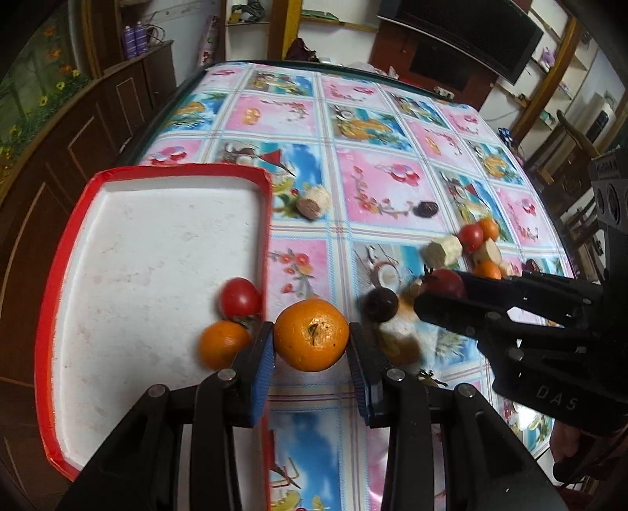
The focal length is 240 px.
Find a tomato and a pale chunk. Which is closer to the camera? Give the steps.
Tomato: pixel (240, 298), depth ≈ 15.1 cm
Pale chunk: pixel (313, 201), depth ≈ 20.6 cm
Comparison: 15.1 < 20.6
Closer: tomato
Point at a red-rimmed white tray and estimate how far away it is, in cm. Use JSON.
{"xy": [157, 252], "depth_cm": 17.6}
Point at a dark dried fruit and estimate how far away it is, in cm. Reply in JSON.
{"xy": [426, 209], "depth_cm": 23.8}
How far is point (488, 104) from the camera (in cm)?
125.3
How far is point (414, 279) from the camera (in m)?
0.210
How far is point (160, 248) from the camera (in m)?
0.178
